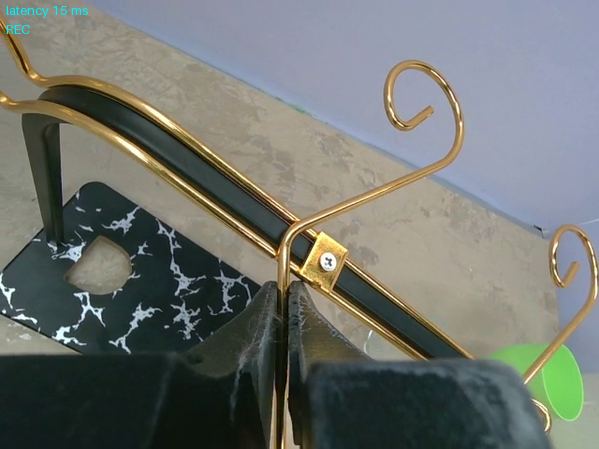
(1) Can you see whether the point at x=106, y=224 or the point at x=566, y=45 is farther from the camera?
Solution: The point at x=566, y=45.
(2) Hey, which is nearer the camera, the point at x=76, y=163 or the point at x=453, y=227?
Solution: The point at x=76, y=163.
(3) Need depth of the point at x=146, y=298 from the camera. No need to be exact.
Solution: 14in.
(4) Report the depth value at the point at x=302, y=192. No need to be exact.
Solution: 20in.
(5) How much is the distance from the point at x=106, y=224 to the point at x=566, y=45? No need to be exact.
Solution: 22in.
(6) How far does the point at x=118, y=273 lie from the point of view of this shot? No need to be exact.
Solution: 14in.
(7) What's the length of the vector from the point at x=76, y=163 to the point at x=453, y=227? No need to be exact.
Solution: 23in.
